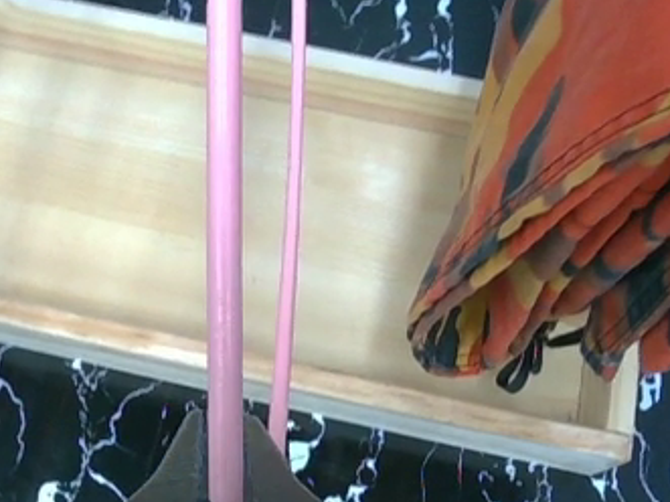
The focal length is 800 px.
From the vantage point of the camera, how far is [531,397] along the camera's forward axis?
512 millimetres

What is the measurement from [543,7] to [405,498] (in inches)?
11.26

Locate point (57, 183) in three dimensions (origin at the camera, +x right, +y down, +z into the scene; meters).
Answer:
(-0.193, -0.048, 0.541)

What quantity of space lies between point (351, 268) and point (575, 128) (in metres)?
0.298

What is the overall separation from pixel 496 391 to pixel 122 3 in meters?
0.401

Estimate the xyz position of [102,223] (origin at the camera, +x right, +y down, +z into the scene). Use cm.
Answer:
(-15.9, -1.9, 53.2)

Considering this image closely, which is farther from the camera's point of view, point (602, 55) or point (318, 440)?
point (318, 440)

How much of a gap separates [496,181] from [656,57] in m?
0.098

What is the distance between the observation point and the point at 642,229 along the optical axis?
10.41 inches

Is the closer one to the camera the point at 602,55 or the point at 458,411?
the point at 602,55

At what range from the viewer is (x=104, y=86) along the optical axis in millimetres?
576

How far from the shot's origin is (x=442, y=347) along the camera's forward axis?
407 millimetres

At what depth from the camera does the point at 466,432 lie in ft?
1.530

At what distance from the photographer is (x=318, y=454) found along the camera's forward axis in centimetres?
49.1

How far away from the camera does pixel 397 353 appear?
51.8 centimetres

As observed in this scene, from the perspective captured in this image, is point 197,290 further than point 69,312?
Yes

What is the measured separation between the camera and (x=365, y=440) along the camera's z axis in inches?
19.62

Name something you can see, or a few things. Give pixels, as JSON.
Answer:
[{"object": "hanger", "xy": [223, 140]}]
